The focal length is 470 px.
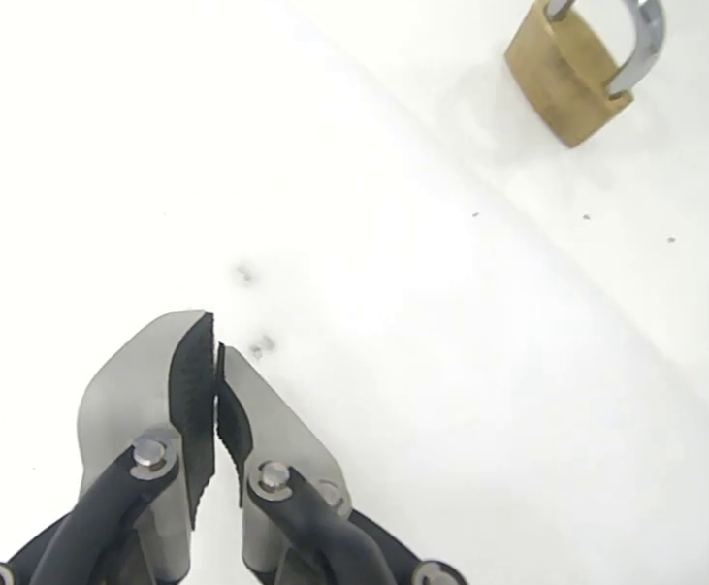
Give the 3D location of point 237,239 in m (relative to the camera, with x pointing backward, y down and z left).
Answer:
(-0.196, -0.023, 0.049)

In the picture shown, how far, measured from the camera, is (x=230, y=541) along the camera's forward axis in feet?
0.591

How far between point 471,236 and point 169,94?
0.462 feet

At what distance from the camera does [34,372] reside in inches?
7.35

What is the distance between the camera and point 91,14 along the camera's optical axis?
0.672 ft

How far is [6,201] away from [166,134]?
8.6 centimetres

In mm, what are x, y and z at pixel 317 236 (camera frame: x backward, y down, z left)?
(-197, -23, 15)

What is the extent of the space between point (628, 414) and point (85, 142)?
0.253 metres

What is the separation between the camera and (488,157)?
20.2cm

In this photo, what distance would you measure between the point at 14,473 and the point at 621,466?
0.263 m

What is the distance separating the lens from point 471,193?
7.90 inches

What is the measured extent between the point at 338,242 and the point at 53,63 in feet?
0.525

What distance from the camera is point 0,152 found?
198mm

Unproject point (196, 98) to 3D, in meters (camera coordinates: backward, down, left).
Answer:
(-0.201, -0.085, 0.067)

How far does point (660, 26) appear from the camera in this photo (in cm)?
14.8

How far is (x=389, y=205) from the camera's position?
19.9 centimetres

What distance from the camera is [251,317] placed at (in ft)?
0.631

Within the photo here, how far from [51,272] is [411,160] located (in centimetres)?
16.5
